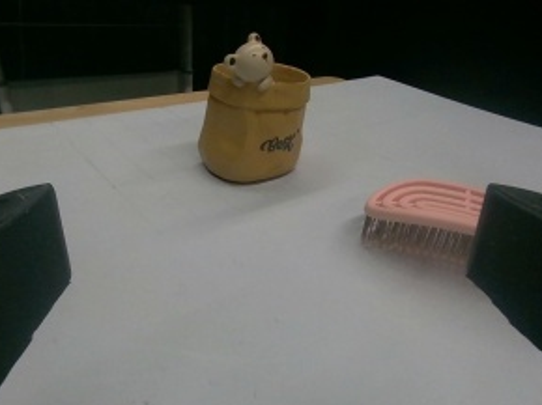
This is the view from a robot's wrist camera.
Sliding the camera sideways to get the hairbrush out of the shot quickest, which way should it move, right or left? Format: JSON
Answer: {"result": "left"}
Starting at the middle of the photo, does the path to the hairbrush head away from or towards the right border? Format: JSON
Answer: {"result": "towards"}
